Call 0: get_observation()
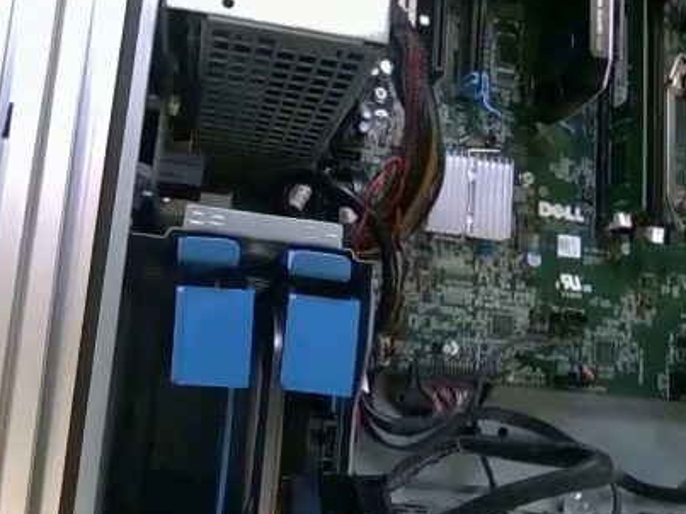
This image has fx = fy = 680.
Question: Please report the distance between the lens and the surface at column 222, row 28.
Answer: around 18.7 cm

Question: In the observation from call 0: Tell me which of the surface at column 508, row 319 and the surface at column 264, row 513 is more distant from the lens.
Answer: the surface at column 508, row 319

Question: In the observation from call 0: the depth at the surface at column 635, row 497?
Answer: around 34.0 cm

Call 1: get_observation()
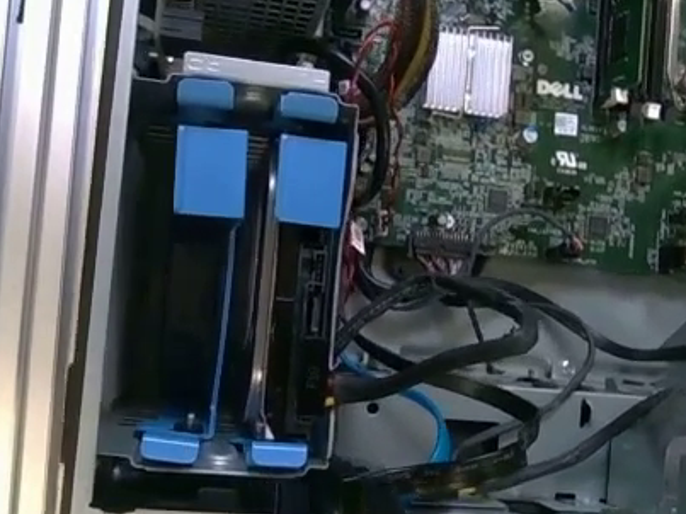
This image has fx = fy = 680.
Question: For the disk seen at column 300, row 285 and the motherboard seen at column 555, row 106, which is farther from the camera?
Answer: the motherboard

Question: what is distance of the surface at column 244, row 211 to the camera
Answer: around 21.1 cm

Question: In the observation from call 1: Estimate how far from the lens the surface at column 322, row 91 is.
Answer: around 20.7 cm

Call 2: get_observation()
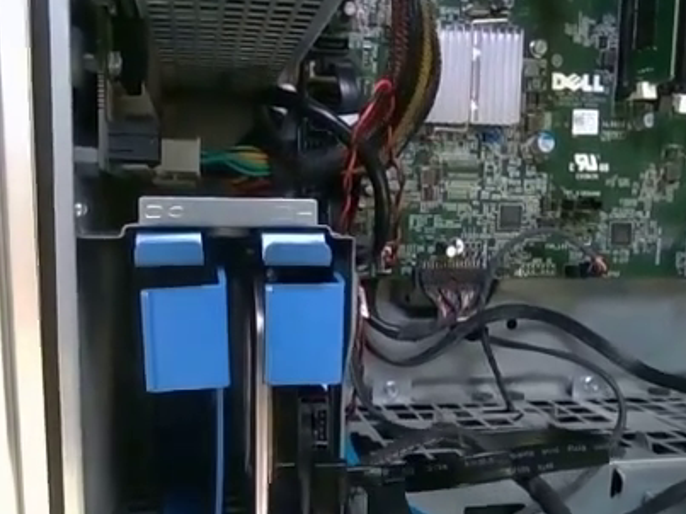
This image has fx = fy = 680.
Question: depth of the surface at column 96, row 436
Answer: around 19.3 cm

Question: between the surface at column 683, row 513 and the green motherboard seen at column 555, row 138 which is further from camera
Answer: the green motherboard seen at column 555, row 138

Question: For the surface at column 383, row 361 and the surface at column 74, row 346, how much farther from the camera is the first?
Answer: around 18.4 cm

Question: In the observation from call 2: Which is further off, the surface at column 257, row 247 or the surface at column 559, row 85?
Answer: the surface at column 559, row 85

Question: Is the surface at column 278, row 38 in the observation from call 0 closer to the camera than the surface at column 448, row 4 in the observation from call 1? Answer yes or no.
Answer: yes

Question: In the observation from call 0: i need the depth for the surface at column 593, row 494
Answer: around 35.1 cm

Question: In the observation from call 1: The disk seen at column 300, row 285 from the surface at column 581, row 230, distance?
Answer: around 22.2 cm

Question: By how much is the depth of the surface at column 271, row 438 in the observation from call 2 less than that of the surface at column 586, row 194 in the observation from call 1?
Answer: 20.3 cm

